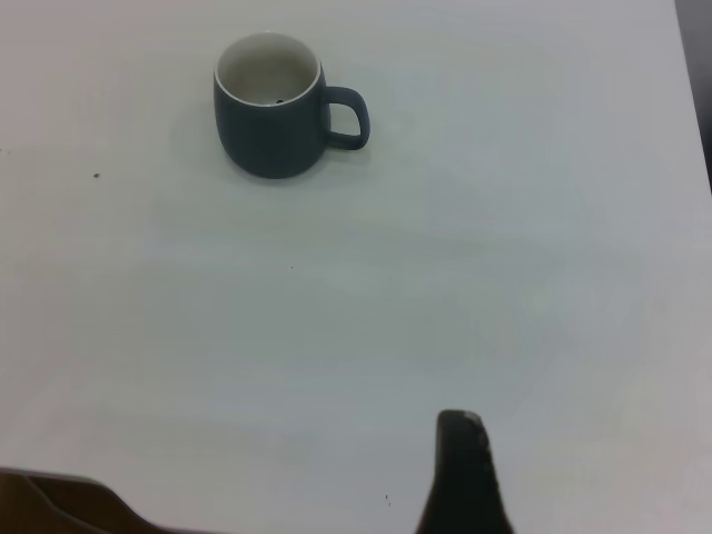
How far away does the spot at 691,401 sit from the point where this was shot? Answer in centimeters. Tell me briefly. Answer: The spot at 691,401 sits about 47.6 cm away.
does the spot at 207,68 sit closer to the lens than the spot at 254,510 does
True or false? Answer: false
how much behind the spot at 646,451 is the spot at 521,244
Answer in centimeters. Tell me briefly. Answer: The gap is 7.5 cm.
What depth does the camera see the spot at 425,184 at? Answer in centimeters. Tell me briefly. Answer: I'd say 56.1 cm.
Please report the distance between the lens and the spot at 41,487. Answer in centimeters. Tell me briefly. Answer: I'd say 44.4 cm.
